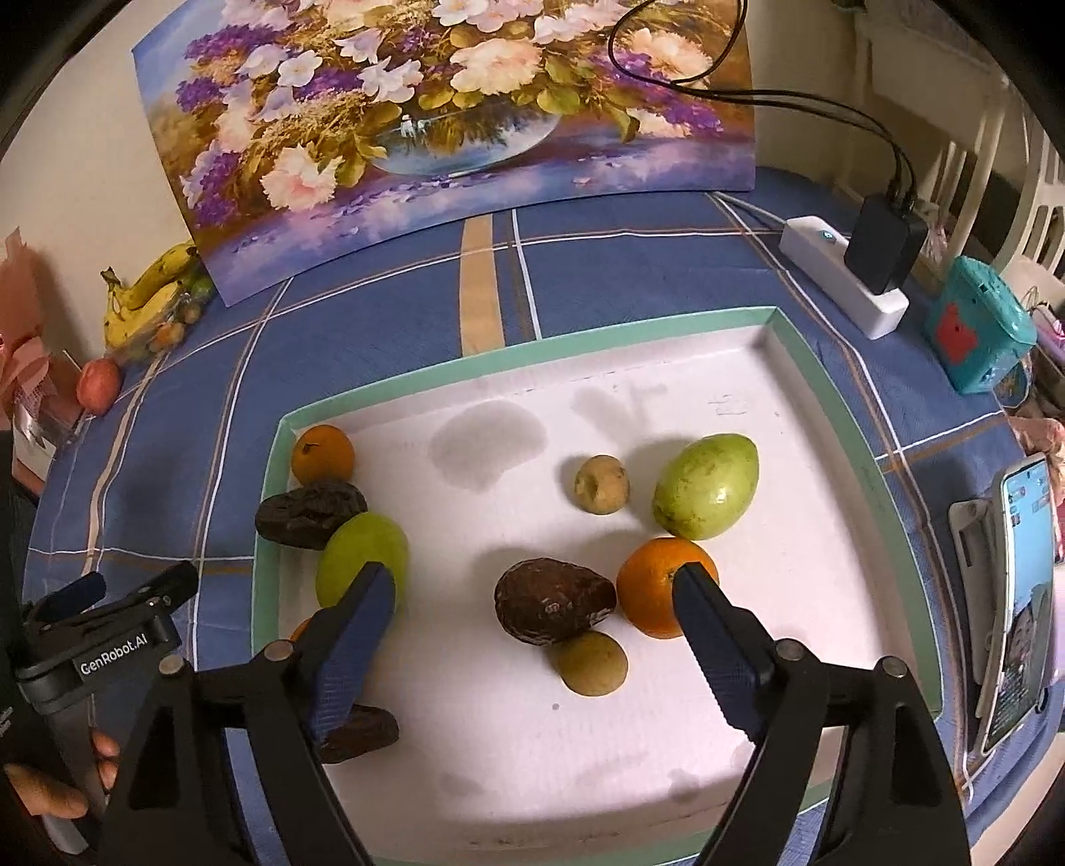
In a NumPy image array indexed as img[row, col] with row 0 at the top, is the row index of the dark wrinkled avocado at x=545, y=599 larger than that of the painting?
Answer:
yes
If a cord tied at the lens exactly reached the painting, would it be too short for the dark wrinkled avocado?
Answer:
no
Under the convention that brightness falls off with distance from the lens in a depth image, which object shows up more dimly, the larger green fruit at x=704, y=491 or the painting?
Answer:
the painting
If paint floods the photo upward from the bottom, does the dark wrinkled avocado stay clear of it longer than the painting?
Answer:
no
